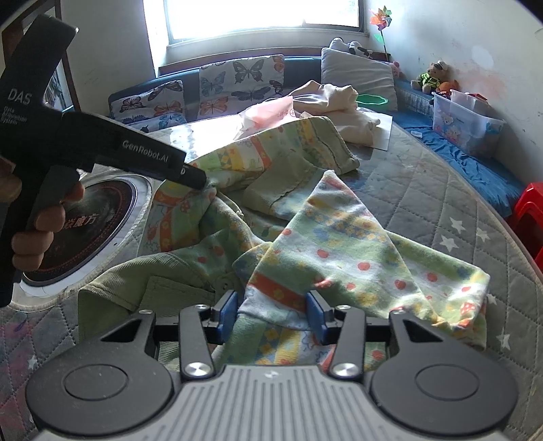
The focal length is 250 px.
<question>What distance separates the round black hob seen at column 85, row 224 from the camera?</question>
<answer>The picture puts the round black hob seen at column 85, row 224 at a depth of 288 millimetres.</answer>
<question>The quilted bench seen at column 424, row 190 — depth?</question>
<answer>In this image, the depth of the quilted bench seen at column 424, row 190 is roughly 278 millimetres.</answer>
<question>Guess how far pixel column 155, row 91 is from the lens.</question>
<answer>The z-distance from the camera to pixel column 155, row 91 is 1452 millimetres.</answer>
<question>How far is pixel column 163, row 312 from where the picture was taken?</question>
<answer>Pixel column 163, row 312 lies at roughly 169 millimetres from the camera.</answer>
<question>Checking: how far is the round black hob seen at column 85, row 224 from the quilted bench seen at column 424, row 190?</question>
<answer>The straight-line distance between the round black hob seen at column 85, row 224 and the quilted bench seen at column 424, row 190 is 464 millimetres.</answer>
